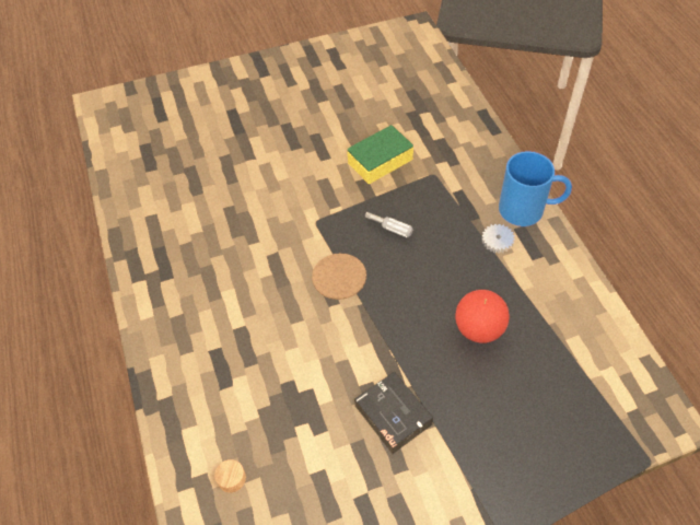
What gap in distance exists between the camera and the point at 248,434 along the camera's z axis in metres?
1.03

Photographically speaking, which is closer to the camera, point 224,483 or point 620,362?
point 224,483

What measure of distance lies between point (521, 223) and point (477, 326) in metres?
0.26

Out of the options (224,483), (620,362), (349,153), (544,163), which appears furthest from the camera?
(349,153)

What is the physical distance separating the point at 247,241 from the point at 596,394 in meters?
0.62

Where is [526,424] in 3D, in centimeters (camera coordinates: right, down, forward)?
(25.4, 23.4, 102.1)

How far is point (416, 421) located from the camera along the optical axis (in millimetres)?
1004

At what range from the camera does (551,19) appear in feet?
6.26

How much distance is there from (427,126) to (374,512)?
0.74 m

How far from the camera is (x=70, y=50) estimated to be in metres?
2.62

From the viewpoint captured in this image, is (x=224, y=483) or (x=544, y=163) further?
(x=544, y=163)

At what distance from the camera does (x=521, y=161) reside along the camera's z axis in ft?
3.96

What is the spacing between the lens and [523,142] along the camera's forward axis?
2.28m

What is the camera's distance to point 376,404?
102.2cm

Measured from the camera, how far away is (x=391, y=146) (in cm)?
129.8

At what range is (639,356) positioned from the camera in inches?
42.44

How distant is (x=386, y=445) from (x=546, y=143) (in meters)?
1.53

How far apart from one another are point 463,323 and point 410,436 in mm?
185

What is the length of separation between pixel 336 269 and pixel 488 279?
0.25m

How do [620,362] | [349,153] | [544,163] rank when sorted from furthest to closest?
[349,153] > [544,163] > [620,362]

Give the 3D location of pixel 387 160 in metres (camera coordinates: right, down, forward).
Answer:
(0.067, -0.182, 1.280)

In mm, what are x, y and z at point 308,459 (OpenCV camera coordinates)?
(-57, 276, 1010)
